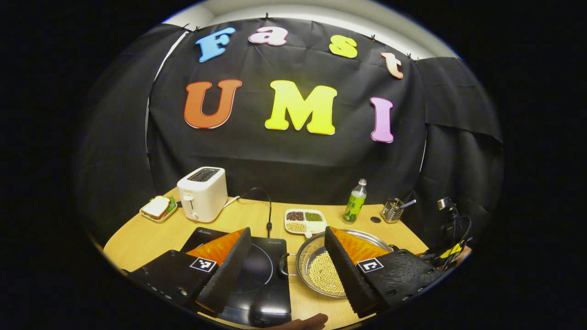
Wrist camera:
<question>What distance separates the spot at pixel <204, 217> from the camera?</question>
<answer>Approximately 39 centimeters</answer>
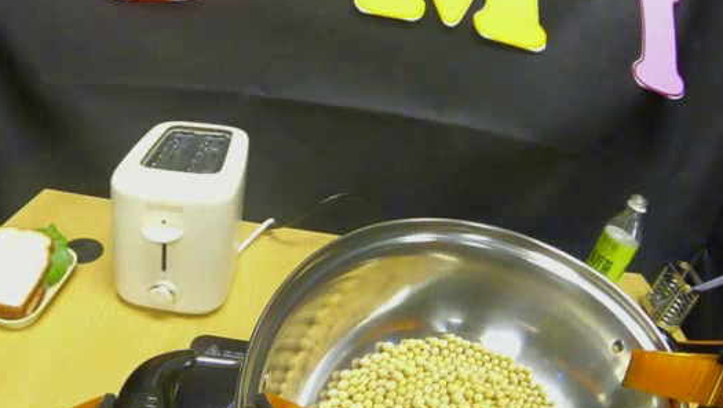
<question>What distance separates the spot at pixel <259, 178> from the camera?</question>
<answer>Approximately 65 centimeters</answer>
